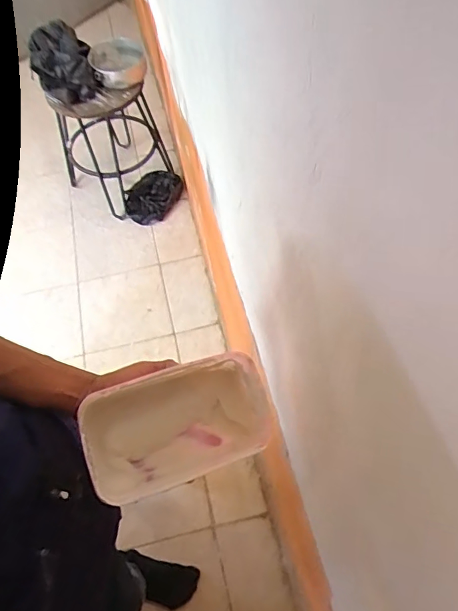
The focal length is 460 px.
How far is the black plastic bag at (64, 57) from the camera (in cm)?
151.1
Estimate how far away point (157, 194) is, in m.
1.875
